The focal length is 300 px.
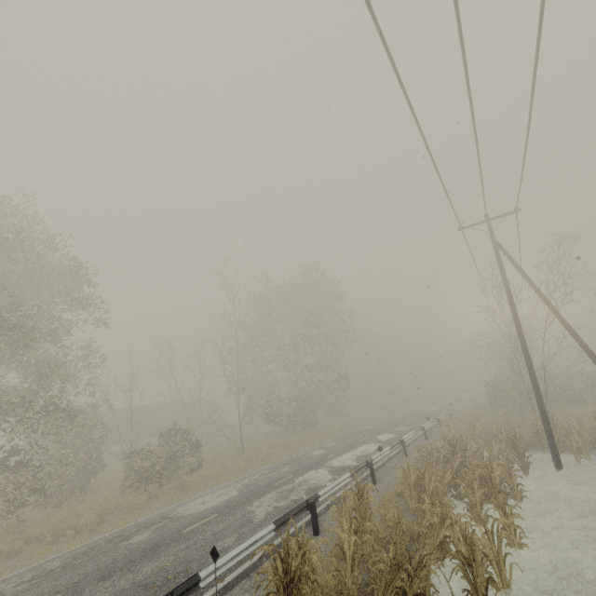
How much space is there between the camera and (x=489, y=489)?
1002cm

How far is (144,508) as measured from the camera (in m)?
14.6

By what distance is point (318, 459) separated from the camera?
732 inches

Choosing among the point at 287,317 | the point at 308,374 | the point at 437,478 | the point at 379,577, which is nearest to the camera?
the point at 379,577

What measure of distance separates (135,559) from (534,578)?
1070 cm

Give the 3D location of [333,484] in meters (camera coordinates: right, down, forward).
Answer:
(1.37, 7.11, 11.35)

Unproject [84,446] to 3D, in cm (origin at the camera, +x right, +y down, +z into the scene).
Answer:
(-1363, 947, 1900)

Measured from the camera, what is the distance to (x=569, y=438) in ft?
48.3

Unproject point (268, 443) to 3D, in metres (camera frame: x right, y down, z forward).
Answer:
(-2.77, 13.75, 28.11)

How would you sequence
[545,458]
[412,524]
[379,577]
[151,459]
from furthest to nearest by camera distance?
1. [151,459]
2. [545,458]
3. [412,524]
4. [379,577]

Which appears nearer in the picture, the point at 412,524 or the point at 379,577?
the point at 379,577

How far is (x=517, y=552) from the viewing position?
7.77 meters

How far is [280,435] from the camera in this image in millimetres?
32312

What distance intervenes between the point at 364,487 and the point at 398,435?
56.2 ft

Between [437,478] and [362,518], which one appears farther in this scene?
[437,478]

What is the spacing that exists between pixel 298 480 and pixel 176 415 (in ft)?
99.0

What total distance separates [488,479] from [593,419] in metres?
10.6

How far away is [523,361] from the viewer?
18969mm

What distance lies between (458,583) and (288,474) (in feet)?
33.4

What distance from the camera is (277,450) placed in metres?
24.2

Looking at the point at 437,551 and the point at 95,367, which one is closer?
the point at 437,551

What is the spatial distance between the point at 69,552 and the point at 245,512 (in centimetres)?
602

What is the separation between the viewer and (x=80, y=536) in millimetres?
11844
